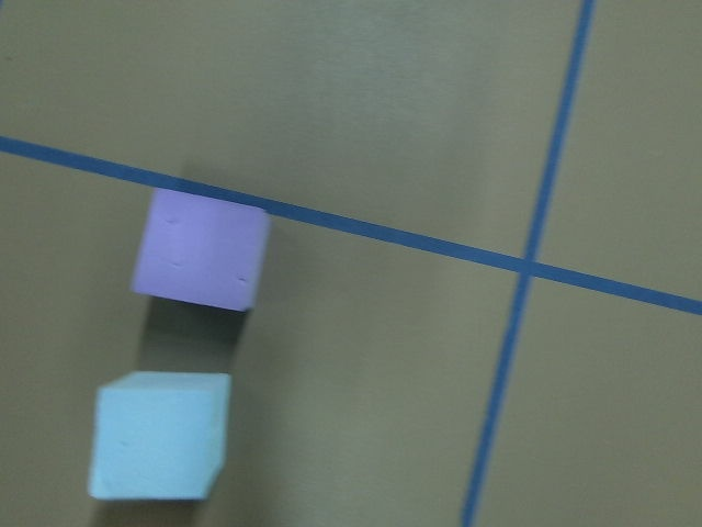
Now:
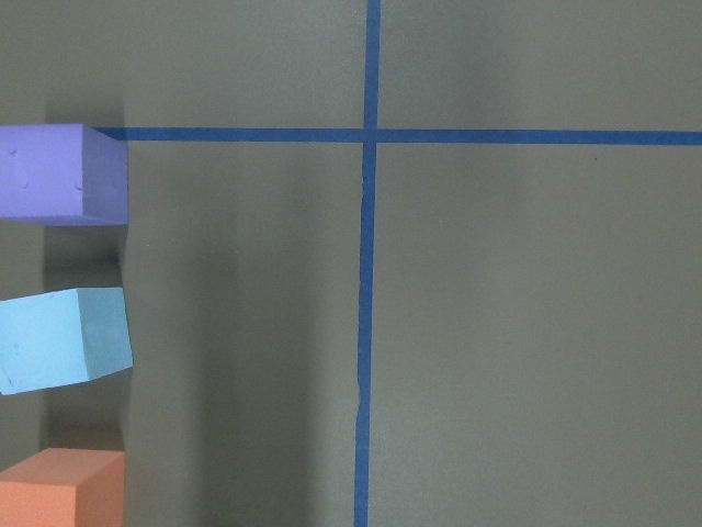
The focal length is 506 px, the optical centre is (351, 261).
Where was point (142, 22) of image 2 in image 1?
[312, 92]
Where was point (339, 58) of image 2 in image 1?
[511, 181]
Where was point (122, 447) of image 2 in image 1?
out of view
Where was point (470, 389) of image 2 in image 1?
out of view
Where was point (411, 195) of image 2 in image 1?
[557, 338]
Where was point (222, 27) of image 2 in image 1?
[397, 120]
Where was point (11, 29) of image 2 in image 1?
[163, 61]
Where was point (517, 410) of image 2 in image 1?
out of view
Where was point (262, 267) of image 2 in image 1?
[390, 383]
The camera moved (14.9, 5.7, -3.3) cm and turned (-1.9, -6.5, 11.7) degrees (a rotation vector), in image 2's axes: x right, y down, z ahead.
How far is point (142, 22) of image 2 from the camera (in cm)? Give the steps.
Same point in image 1: (312, 92)
Lens distortion: small
With the camera's turn undone = (312, 92) rotated by (1.9, 6.5, -11.7) degrees = (334, 80)
Disparity in x = 334 - 142 = 192 px
Pixels from centre = 334 - 351 = -17 px
Depth = (focal length × move right - pixels from centre × move ahead) / disparity = (506 × 14.9 - (-17) × (-3.3)) / 192 = (7539.4 - 56.1) / 192 = 7483.3 / 192 = 39.0 cm
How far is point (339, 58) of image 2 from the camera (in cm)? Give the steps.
Same point in image 1: (511, 181)
Lens distortion: small
With the camera's turn undone = (511, 181) rotated by (1.9, 6.5, -11.7) degrees = (555, 122)
Disparity in x = 555 - 339 = 216 px
Pixels from centre = 555 - 351 = 204 px
Depth = (focal length × move right - pixels from centre × move ahead) / disparity = (506 × 14.9 - 204 × (-3.3)) / 216 = (7539.4 - (-673.2)) / 216 = 8212.6 / 216 = 38.0 cm
